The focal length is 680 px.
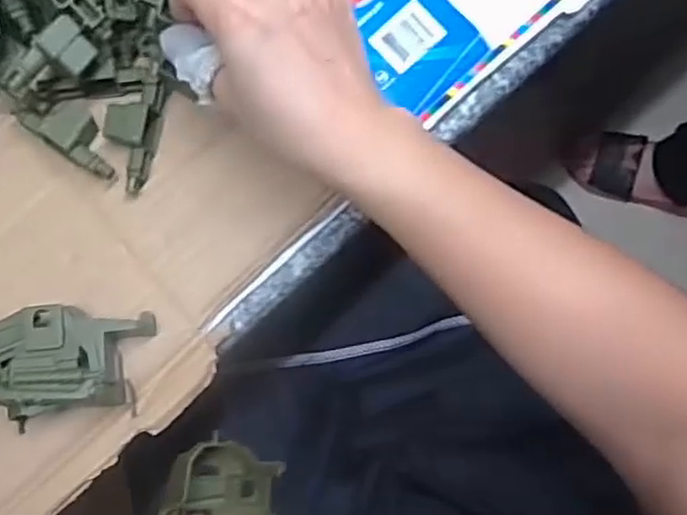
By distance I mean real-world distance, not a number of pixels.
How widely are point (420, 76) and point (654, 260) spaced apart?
901mm

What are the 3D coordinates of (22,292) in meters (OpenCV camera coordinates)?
(-0.181, 0.019, 0.361)

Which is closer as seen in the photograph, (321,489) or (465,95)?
(465,95)

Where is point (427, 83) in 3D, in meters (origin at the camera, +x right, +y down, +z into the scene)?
(0.043, -0.093, 0.398)

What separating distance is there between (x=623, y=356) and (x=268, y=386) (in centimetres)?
27.1

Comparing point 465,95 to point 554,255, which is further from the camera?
point 465,95

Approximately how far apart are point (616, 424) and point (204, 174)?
238 millimetres

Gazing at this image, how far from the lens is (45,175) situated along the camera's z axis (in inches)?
14.49

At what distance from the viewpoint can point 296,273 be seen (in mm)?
372

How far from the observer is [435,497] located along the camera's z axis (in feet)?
1.550

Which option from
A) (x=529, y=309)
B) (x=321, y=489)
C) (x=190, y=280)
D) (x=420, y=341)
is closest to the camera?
(x=529, y=309)

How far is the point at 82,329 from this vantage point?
1.071 ft

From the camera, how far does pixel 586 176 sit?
1140 millimetres

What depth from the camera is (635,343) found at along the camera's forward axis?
307mm

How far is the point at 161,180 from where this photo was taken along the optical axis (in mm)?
370

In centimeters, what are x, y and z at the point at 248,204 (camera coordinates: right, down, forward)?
(-5.3, -2.8, 37.1)

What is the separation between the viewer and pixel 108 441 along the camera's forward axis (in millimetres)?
334

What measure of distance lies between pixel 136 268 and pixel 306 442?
0.195 meters

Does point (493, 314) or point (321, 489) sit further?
point (321, 489)

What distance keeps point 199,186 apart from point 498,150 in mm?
850

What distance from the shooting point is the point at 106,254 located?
1.192 ft

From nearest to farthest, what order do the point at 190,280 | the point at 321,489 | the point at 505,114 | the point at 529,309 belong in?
the point at 529,309, the point at 190,280, the point at 321,489, the point at 505,114
